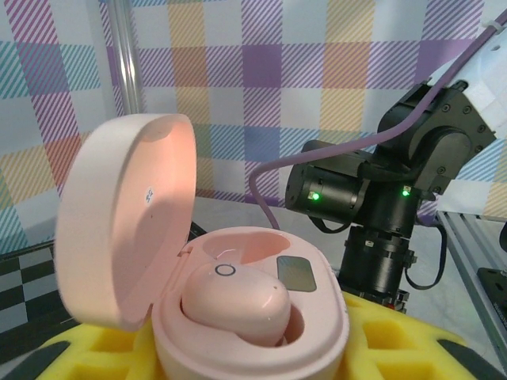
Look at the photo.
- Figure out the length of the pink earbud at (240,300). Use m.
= 0.022
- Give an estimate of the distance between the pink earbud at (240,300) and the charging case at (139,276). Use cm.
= 2.8
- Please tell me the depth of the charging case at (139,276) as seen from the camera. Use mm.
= 73
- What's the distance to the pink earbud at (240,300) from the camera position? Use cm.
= 5.9
